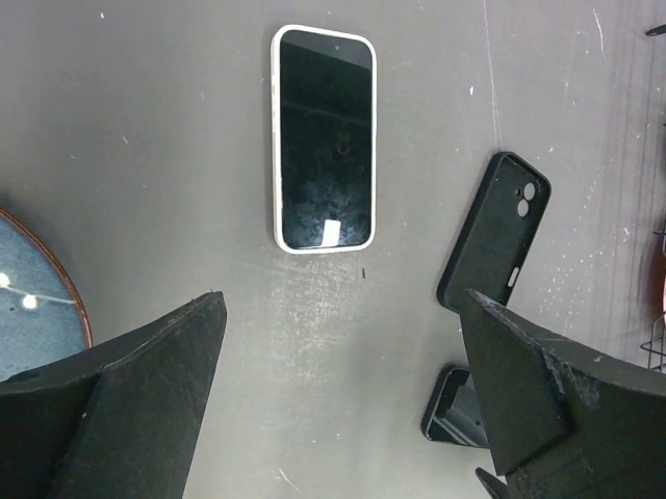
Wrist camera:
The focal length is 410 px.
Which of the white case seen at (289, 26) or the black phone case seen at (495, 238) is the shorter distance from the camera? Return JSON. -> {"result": "white case"}
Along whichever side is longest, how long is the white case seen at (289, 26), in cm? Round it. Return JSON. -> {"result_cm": 15}
